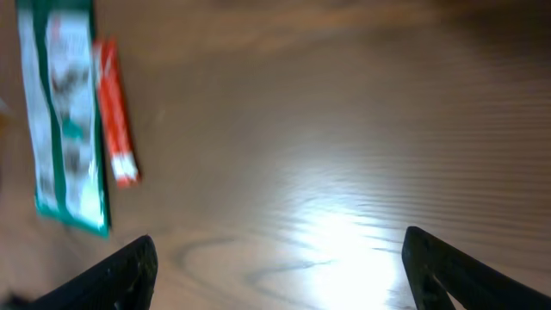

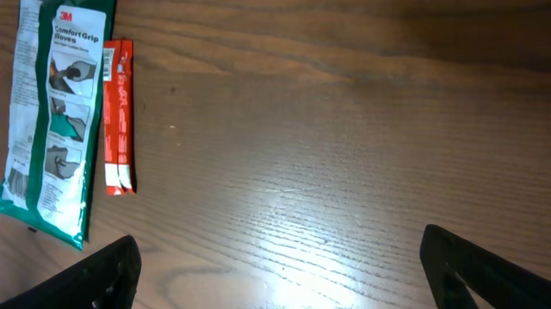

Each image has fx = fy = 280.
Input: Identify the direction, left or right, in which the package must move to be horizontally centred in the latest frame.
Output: right
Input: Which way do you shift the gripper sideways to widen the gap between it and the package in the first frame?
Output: right
